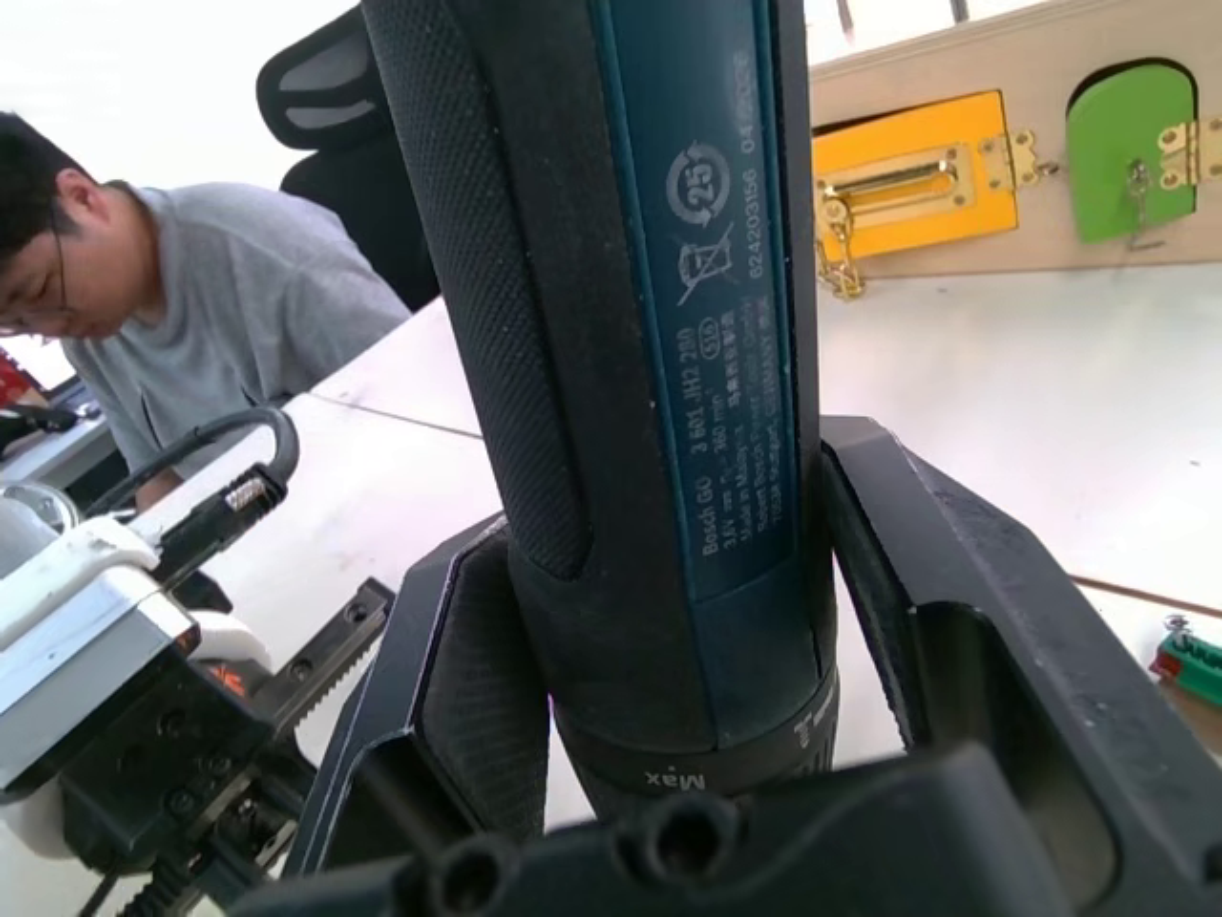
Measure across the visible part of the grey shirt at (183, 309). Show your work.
Physical span ≈ 39.3 cm
Opposite edges: (77, 369), (339, 222)
Span in pixels = sqrt((339 - 77)^2 + (369 - 222)^2) = 300 px
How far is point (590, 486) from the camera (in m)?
0.06
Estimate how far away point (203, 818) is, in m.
0.14
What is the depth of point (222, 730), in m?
0.15
